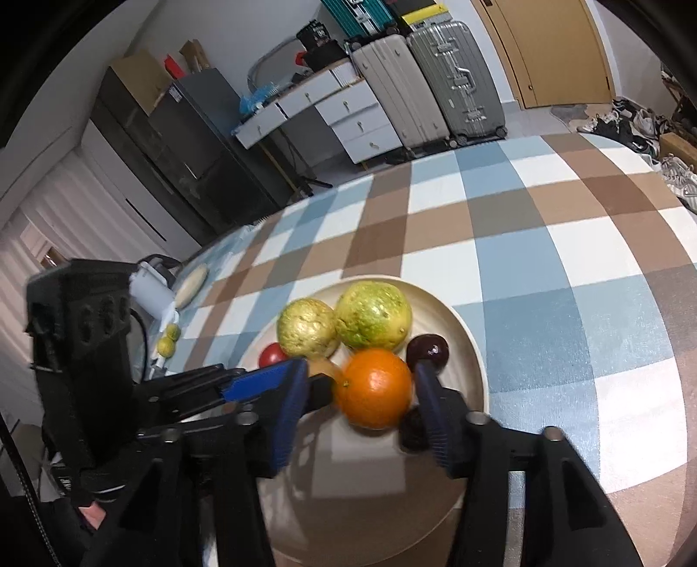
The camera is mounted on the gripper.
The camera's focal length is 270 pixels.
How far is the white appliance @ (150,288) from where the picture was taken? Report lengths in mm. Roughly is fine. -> Somewhere near 847 millimetres.
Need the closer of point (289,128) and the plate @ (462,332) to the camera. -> The plate @ (462,332) is nearer the lens.
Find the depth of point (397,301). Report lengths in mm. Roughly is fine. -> I'd estimate 154 millimetres.
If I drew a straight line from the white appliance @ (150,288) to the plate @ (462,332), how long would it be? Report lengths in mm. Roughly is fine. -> Around 1161 millimetres.
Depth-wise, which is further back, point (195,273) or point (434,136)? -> Probably point (434,136).
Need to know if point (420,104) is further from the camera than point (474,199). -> yes
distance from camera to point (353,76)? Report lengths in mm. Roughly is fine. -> The depth is 1117 millimetres.
